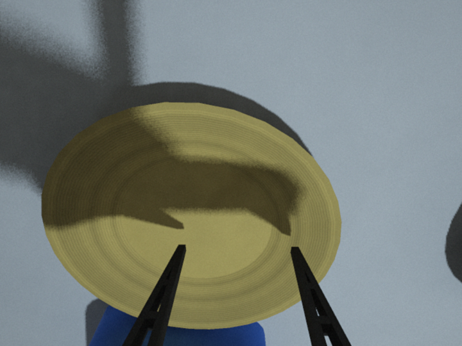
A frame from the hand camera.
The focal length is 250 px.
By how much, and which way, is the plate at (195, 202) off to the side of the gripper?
Something like 3 centimetres to the left.
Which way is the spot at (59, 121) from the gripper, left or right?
Pretty sure it's left.
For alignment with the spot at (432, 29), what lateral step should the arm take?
About 8 centimetres to the right.
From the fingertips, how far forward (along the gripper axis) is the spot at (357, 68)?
2 centimetres along the approach axis.
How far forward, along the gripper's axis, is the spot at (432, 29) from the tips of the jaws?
About 2 centimetres, forward only.
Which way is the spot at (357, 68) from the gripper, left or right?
The spot at (357, 68)? right.
